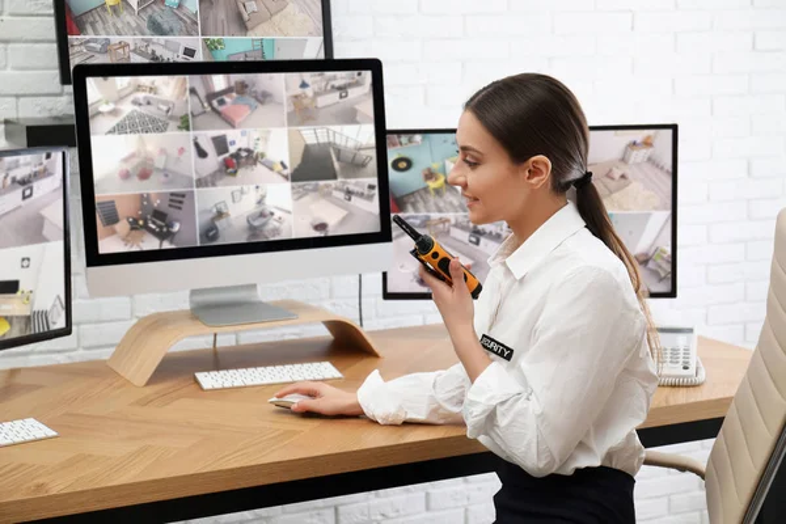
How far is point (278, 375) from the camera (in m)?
1.84
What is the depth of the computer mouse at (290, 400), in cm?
164.4
